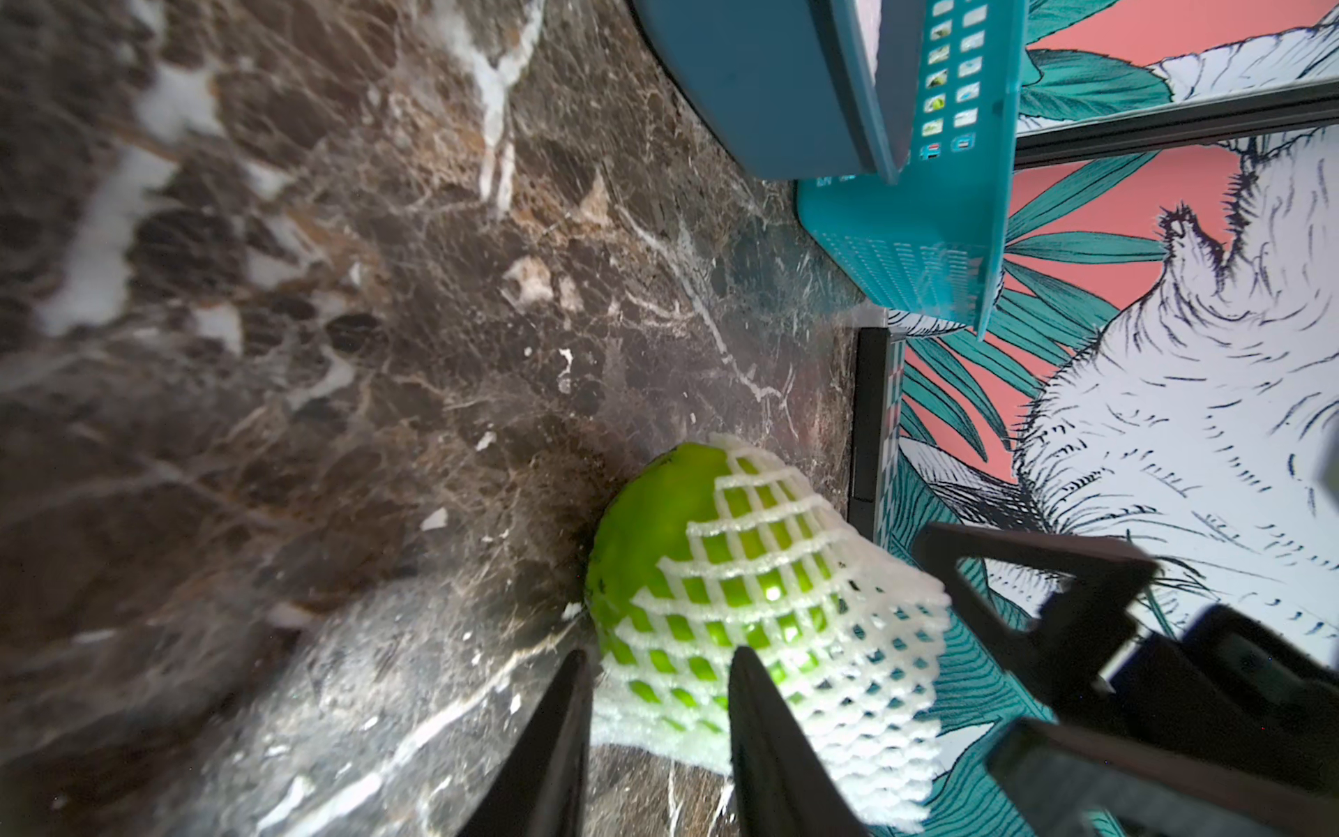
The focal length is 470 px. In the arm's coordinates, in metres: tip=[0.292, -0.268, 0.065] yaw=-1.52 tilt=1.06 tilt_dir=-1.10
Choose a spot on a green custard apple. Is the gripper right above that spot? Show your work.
Green custard apple: at (651, 506)
Going straight down, the gripper lands at: (495, 604)
Offset right in the picture ≈ 0.028 m
Offset up in the picture ≈ 0.022 m
Picture right, in the arm's axes = (cos(yaw), sin(yaw)) = (cos(-1.52), sin(-1.52)) = (0.051, -0.999)
Picture up, in the arm's axes = (-sin(yaw), cos(yaw)) = (0.999, 0.051)
Move = offset right × picture right + offset up × picture up = 0.028 × (0.051, -0.999) + 0.022 × (0.999, 0.051) = (0.023, -0.027) m
New position = tip + move = (0.292, -0.268) + (0.023, -0.027) = (0.315, -0.295) m
Distance to move = √(0.023² + (-0.027)²) = 0.035 m
Lined up (within 0.02 m)? 0.035 ≥ 0.02, so no
